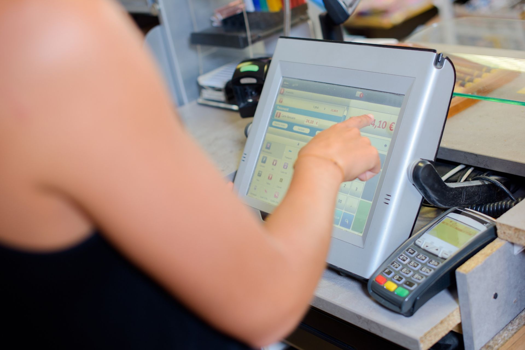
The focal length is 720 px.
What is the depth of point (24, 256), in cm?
63.9
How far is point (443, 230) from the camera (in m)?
0.905
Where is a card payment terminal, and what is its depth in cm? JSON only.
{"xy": [430, 259], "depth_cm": 86.7}
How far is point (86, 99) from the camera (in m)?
0.600
